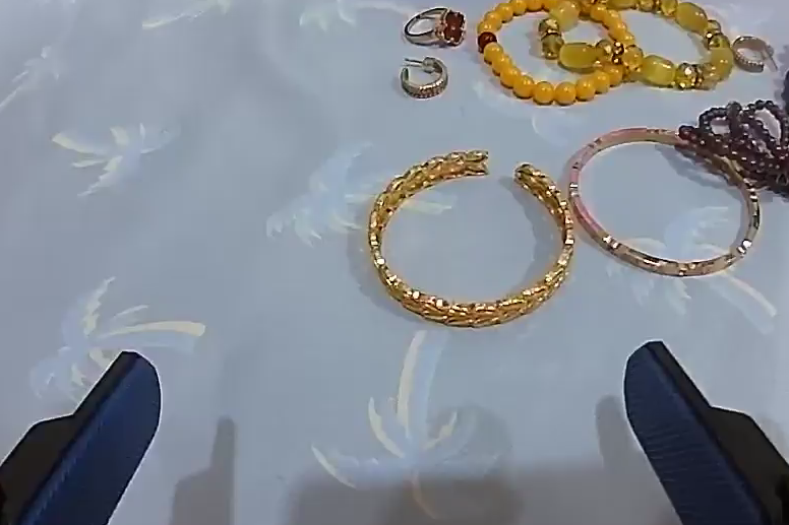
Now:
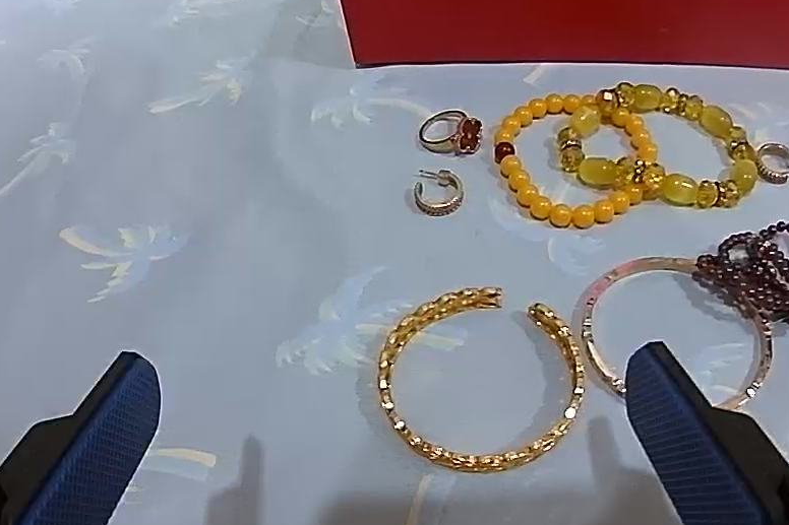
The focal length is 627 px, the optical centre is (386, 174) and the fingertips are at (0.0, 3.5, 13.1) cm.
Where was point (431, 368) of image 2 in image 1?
[421, 232]
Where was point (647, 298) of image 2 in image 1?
[631, 166]
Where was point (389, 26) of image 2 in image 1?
out of view
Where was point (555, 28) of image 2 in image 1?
out of view
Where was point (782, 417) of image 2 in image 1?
[775, 278]
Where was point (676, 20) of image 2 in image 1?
out of view
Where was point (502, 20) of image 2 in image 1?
out of view
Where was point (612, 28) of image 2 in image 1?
out of view
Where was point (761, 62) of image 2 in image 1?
out of view
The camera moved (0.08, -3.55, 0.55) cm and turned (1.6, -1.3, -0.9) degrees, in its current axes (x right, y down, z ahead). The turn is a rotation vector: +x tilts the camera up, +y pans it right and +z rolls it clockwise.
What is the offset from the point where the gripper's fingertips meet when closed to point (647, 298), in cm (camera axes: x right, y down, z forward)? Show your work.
Same point in image 1: (631, 166)
Lens distortion: too large to triangulate
Depth ≈ 18.5 cm
Right of the camera ≈ 8.3 cm
Down from the camera ≈ 3.9 cm
From the fingertips = (right, down, depth) − fingertips = (8.3, 3.9, 18.5) − (0.0, 3.5, 13.1) = (8.3, 0.4, 5.4) cm
Between the fingers? no
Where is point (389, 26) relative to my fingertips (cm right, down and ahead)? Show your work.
Same point in image 1: out of view, so can't triangulate
Depth ≈ 26.4 cm
Right of the camera ≈ 0.1 cm
Down from the camera ≈ -6.4 cm
From the fingertips = (right, down, depth) − fingertips = (0.1, -6.4, 26.4) − (0.0, 3.5, 13.1) = (0.1, -9.9, 13.3) cm
Between the fingers? no
